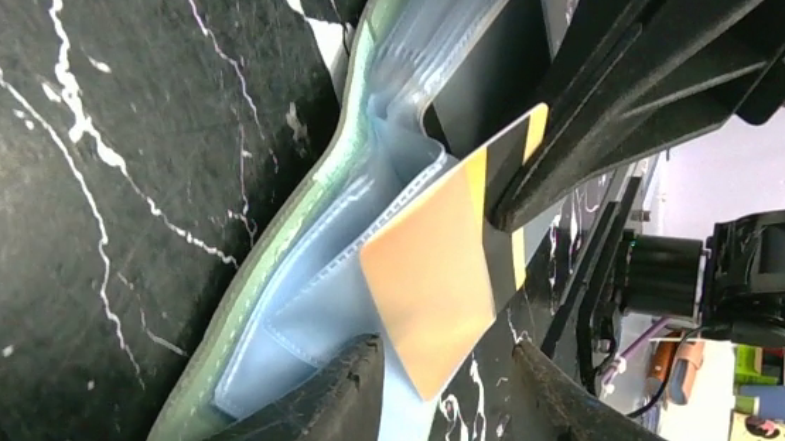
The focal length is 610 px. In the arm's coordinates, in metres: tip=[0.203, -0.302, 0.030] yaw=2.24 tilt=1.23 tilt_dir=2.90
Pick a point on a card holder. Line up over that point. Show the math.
Card holder: pixel (272, 236)
Going straight down, the gripper lands at: (397, 342)
Error right in the image ≈ -0.035 m
Error up in the image ≈ 0.033 m
Image right, in the arm's axes = (cos(yaw), sin(yaw)) = (cos(2.24), sin(2.24)) = (-0.620, 0.784)
Image up, in the arm's axes = (-sin(yaw), cos(yaw)) = (-0.784, -0.620)
Move = error right · image right + error up · image up = -0.035 · (-0.620, 0.784) + 0.033 · (-0.784, -0.620) = (-0.004, -0.048) m
Goal = tip + move = (0.203, -0.302) + (-0.004, -0.048) = (0.199, -0.350) m
Length of the move = √((-0.004)² + (-0.048)²) = 0.048 m
Lined up before moving (within 0.02 m)? 0.048 ≥ 0.02, so no
